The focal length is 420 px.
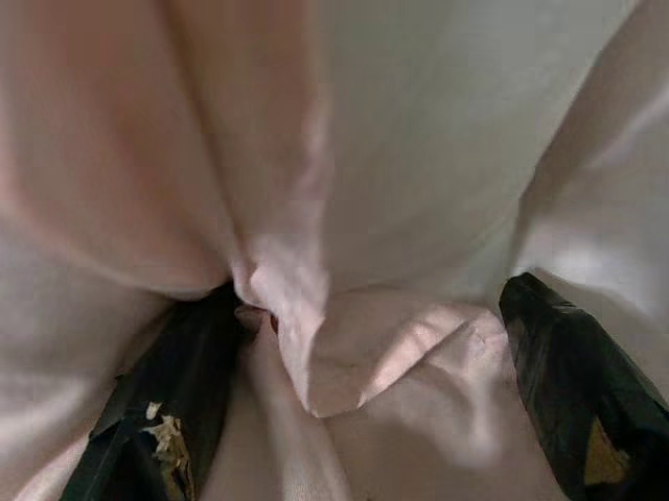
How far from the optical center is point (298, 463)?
0.082 meters

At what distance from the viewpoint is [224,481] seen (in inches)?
3.10

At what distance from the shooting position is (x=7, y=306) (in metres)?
0.062

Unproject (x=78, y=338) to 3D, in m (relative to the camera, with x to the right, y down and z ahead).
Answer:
(-0.044, 0.016, 0.073)

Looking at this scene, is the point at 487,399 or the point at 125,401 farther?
the point at 487,399

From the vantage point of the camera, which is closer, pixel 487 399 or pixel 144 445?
pixel 144 445

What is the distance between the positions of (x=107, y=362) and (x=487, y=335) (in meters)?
0.088

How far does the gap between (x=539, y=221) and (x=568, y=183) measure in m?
0.012

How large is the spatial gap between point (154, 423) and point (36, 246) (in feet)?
0.106

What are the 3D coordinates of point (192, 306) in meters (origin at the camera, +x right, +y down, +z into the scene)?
(-0.028, 0.012, 0.084)

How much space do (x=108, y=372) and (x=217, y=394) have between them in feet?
0.093

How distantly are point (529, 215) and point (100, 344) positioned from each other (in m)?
0.096

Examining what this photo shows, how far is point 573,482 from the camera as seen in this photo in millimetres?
79

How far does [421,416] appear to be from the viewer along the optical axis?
0.090m

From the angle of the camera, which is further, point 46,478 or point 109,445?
point 46,478

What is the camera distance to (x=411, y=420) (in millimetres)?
90

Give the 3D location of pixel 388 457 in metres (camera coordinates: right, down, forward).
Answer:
(0.011, 0.044, 0.088)

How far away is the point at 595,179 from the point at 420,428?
0.213 feet

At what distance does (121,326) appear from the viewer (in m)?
0.077

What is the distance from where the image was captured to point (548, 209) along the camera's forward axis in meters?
0.101

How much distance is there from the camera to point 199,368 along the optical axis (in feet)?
0.236
